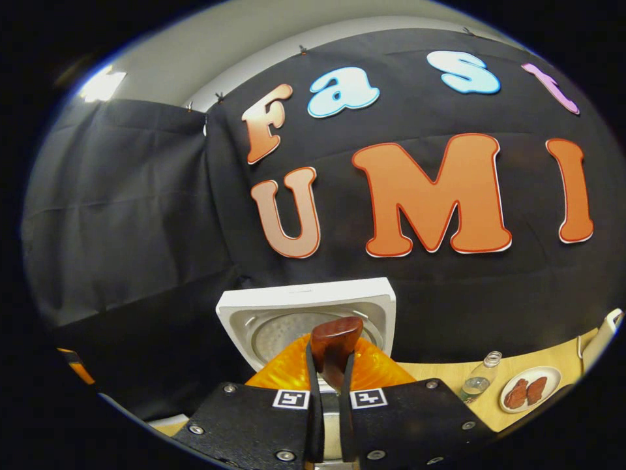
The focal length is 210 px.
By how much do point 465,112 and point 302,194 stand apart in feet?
1.790

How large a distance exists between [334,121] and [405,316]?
66.8cm

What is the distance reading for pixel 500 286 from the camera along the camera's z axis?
349mm

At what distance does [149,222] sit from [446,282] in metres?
0.982

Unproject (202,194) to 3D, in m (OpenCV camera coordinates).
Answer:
(-0.513, -0.211, 0.858)

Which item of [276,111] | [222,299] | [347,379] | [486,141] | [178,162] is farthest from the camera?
[178,162]

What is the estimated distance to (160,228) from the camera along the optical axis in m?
0.642

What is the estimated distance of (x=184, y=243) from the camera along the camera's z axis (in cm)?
72.1

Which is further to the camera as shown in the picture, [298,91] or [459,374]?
[298,91]

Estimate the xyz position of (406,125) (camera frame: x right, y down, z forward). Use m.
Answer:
(0.231, -0.318, 0.425)

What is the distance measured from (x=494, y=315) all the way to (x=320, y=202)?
624mm

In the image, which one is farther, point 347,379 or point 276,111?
point 276,111

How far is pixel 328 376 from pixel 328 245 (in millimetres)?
520

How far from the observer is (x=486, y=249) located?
1.201 ft

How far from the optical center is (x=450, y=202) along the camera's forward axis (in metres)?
0.402

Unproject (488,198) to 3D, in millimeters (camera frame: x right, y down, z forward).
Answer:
(400, -99, 348)

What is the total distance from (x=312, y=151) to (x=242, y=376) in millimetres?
1103

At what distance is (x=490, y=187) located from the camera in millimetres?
340

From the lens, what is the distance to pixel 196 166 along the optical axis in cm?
86.0

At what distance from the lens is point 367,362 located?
0.292 ft

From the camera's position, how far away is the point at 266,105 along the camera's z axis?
66.9 cm

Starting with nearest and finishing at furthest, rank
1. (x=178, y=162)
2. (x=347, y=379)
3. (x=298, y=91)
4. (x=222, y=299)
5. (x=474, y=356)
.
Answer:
(x=347, y=379)
(x=222, y=299)
(x=474, y=356)
(x=298, y=91)
(x=178, y=162)

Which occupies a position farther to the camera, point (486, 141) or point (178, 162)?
point (178, 162)
